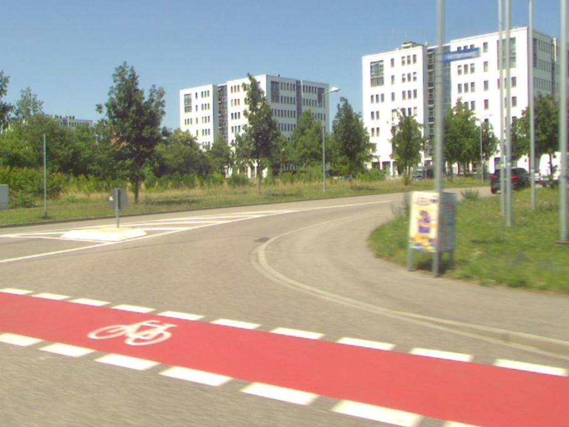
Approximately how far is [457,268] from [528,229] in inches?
274

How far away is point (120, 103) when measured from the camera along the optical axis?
28.4 metres

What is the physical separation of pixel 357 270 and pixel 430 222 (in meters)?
1.50

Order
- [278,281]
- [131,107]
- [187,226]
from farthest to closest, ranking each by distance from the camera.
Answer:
[131,107]
[187,226]
[278,281]

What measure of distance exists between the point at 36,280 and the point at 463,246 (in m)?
8.19

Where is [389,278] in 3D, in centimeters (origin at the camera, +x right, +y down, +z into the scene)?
(156, 95, 969)

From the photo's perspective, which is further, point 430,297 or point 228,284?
point 228,284

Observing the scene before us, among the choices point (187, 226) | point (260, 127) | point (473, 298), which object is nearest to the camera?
point (473, 298)

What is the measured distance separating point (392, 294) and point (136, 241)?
803cm

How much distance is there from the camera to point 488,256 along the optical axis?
11.4m

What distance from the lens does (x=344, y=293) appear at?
873 centimetres

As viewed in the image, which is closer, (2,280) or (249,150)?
(2,280)

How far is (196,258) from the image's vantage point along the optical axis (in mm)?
11993

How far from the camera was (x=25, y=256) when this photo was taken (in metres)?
11.9

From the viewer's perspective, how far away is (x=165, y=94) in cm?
2940

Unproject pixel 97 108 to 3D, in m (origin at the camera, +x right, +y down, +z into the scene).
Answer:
(-8.91, -4.75, 28.05)

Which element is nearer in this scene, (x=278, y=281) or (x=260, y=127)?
(x=278, y=281)

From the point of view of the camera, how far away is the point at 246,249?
44.3 feet

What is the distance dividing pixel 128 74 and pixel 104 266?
20.0 metres

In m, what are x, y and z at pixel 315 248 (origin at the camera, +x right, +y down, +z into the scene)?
(0.60, 0.69, 13.03)

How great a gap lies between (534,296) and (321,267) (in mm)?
3552

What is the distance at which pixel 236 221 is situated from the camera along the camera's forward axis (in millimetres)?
20541

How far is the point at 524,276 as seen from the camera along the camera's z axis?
874 centimetres
